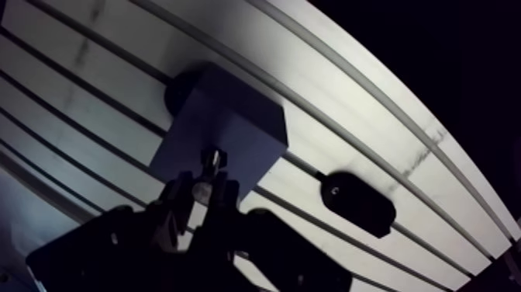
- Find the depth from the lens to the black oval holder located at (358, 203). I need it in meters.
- Somewhere near 0.293 m.
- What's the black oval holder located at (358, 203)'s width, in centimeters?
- Around 4.4 cm across.
